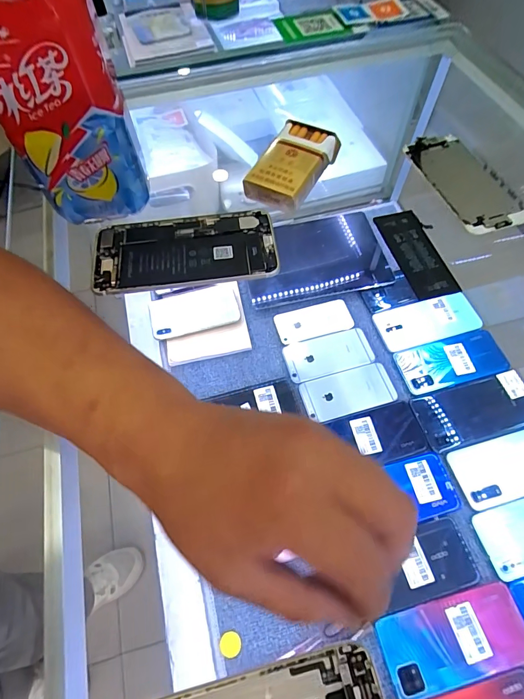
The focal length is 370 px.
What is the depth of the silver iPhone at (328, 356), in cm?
59.0
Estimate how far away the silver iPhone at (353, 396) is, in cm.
55.9
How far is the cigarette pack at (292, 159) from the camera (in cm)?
36.3
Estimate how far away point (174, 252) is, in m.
0.322
